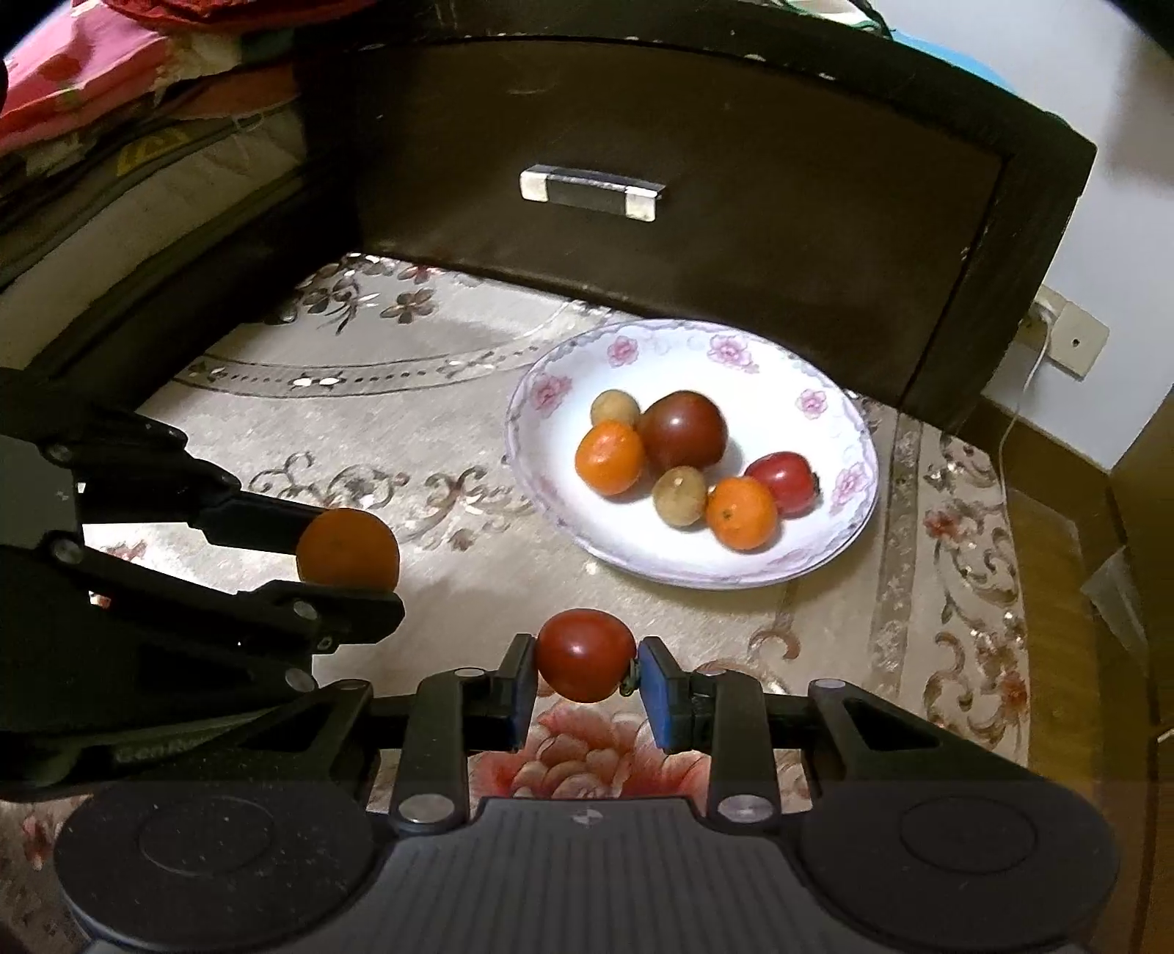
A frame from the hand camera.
Question: Which way should the camera turn, right or left, for the white floral plate near (776, 402) to still be visible after whatever is at the centre of the current view has left the frame?
Answer: right

Question: If an ultrasonic sensor beside the lens pinged both, which echo would return first: the orange near (609, 459) or the dark red tomato near (585, 654)?
Answer: the dark red tomato

Question: Where should a highlight box go to cover the small red tomato near (784, 472), left or right?
Answer: right

Question: If you spun the picture half a turn, which of the dark red tomato near (585, 654) or the small red tomato near (784, 472) would sit higher in the frame?
Answer: the dark red tomato

Question: Which side of the white floral plate near (776, 402) would you tap to send it away from the middle of the picture, left or right?
Answer: left

Question: Dragging both straight at the camera, does the orange near (609, 459) reach it after the dark red tomato near (585, 654)?
Answer: yes

